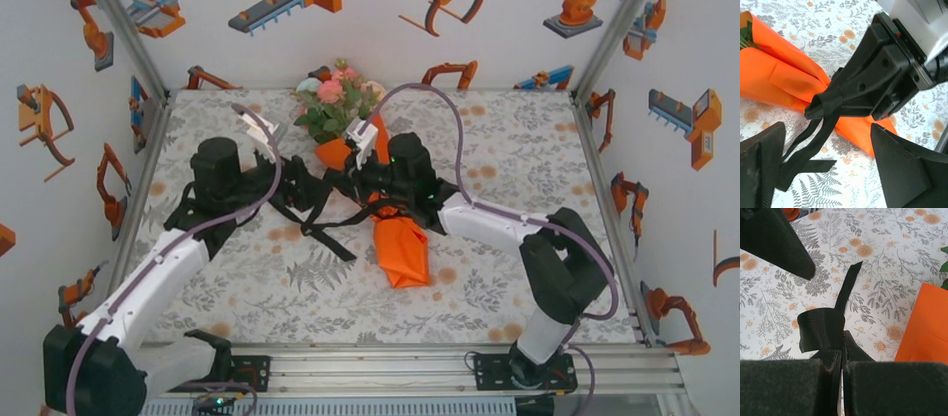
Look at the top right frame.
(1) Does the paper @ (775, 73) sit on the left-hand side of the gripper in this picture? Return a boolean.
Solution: true
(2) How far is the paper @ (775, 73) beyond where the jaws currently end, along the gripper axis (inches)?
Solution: 5.8
